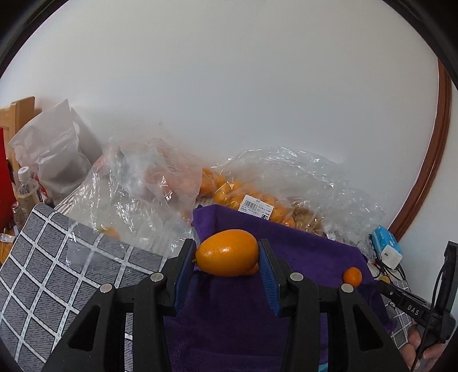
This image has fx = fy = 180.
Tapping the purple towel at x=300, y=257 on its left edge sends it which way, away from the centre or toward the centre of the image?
away from the centre

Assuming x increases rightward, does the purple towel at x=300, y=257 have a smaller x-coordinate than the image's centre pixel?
no

